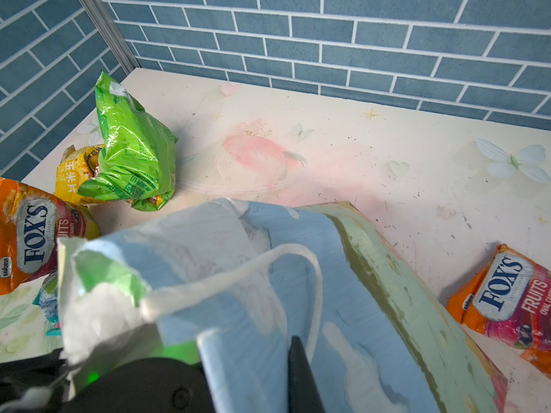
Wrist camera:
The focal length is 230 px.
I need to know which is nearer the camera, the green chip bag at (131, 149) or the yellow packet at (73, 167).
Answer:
The green chip bag is closer to the camera.
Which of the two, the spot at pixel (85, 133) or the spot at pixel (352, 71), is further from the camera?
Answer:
The spot at pixel (85, 133) is the more distant one.
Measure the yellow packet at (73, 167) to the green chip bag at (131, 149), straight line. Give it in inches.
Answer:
Estimated: 5.9 in.
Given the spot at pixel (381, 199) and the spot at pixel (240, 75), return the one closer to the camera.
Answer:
The spot at pixel (381, 199) is nearer the lens.
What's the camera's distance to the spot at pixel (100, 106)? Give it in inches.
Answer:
Roughly 13.8 in from the viewpoint.
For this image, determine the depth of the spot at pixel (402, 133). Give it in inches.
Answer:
The camera is 17.7 in from the spot at pixel (402, 133).
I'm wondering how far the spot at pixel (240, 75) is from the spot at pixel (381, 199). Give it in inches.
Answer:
My estimate is 17.8 in.
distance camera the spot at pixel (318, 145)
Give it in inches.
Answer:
Estimated at 18.1 in.
